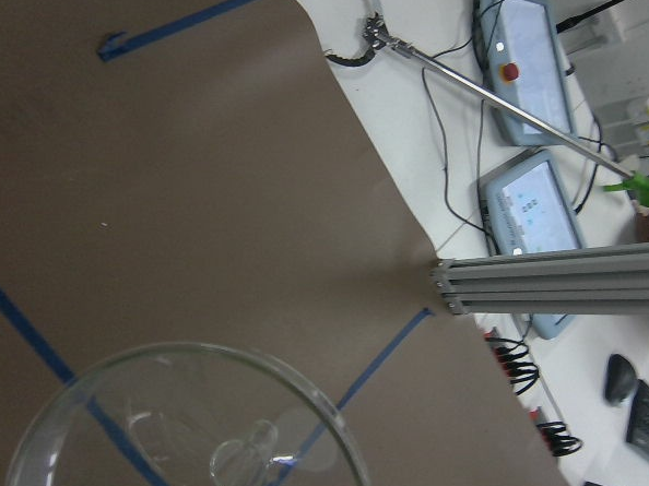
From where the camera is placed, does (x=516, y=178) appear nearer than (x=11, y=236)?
No

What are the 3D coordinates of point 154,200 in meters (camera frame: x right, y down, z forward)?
(-0.149, -0.037, 0.448)

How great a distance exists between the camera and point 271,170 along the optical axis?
20.30 inches

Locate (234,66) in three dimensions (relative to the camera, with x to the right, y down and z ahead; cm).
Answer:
(-8.9, -17.4, 50.3)

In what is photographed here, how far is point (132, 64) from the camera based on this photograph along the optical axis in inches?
17.69

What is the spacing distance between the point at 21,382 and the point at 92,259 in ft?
0.344

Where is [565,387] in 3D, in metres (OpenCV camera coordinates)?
(0.433, 0.259, 0.900)

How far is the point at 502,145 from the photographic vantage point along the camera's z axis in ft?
2.946

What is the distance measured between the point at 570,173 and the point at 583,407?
1.481 ft

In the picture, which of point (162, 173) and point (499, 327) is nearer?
point (162, 173)

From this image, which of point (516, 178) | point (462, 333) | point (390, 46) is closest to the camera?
point (462, 333)

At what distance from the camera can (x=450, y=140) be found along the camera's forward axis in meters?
0.823

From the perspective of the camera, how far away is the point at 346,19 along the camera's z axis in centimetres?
72.3

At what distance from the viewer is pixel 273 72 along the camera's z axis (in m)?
0.528

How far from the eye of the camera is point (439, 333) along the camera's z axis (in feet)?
2.041

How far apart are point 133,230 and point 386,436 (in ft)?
1.138

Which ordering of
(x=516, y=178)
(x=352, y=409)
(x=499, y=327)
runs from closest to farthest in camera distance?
(x=352, y=409) → (x=499, y=327) → (x=516, y=178)

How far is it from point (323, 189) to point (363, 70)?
10.66 inches

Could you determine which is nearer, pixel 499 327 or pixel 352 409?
pixel 352 409

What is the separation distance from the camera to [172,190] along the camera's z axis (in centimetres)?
45.8

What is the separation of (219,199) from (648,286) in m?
0.384

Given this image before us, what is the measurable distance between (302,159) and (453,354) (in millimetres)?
309

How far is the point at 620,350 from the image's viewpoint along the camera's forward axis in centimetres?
102.4
